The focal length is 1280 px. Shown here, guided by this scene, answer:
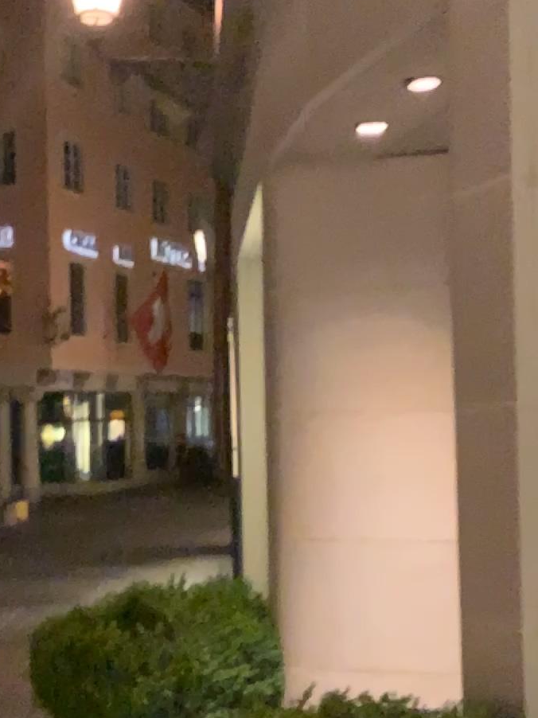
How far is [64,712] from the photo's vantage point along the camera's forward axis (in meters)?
4.55

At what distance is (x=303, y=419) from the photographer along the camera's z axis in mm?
4606

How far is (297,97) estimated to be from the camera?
385 cm

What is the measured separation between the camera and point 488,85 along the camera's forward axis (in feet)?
8.90

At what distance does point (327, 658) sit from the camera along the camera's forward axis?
4.54 metres

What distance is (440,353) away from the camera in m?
4.55

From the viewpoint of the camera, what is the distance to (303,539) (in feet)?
15.0

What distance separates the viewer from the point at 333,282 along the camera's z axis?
460 cm

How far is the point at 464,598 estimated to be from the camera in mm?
2603
